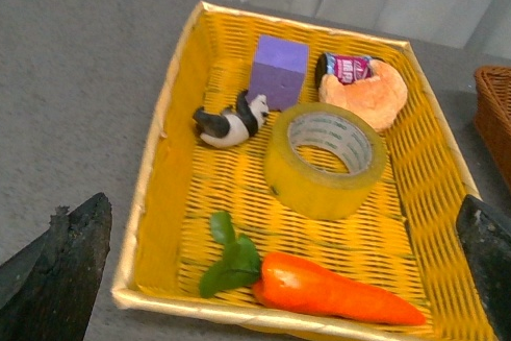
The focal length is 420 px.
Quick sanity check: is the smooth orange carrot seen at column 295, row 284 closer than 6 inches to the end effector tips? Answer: No
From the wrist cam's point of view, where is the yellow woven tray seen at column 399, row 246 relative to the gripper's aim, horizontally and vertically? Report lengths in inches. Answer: 5.4 inches right / 8.5 inches down
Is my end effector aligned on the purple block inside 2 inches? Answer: No
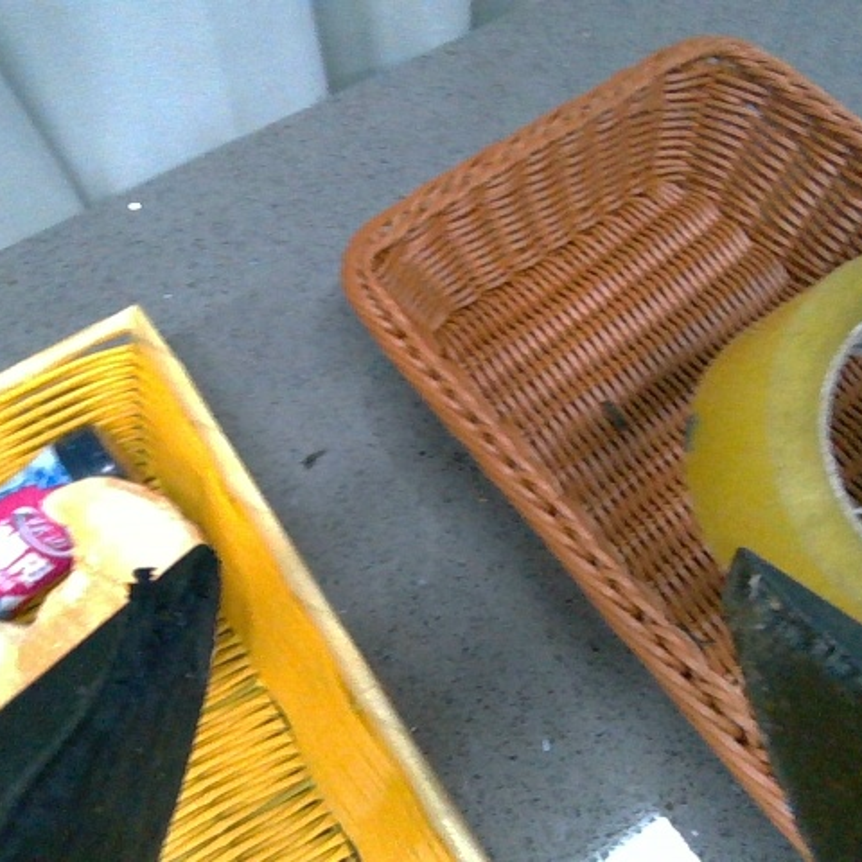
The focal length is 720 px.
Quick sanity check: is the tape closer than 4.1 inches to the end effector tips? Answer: No
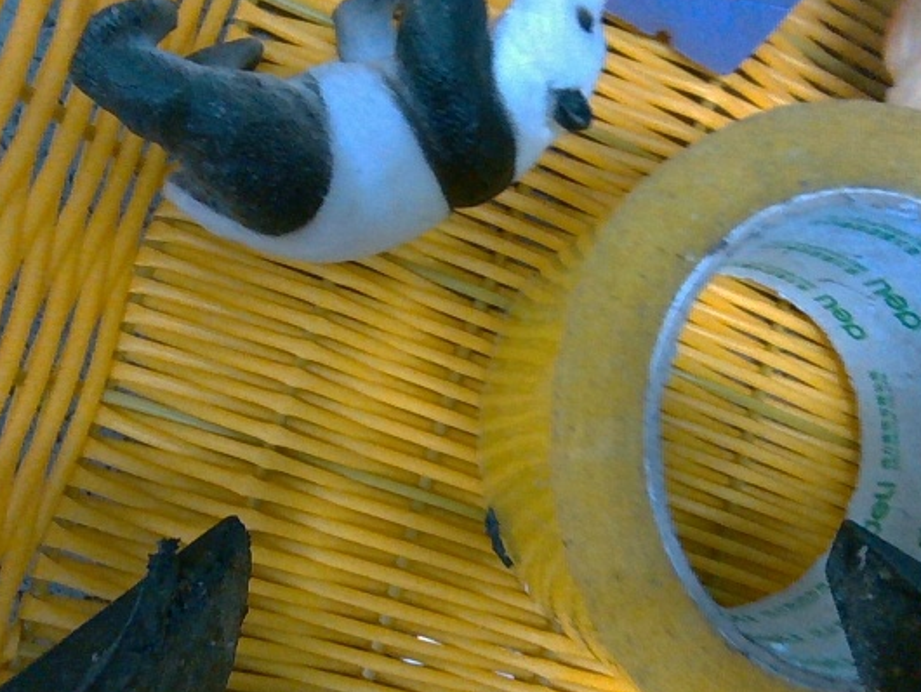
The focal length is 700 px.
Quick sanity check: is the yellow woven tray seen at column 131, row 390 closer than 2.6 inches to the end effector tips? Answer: No
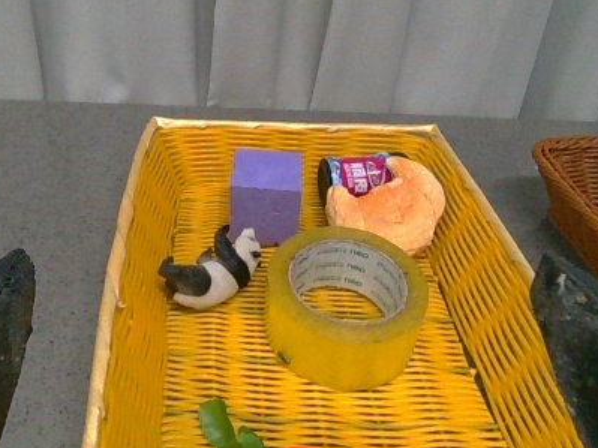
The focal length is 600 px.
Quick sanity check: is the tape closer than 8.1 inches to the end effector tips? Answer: No
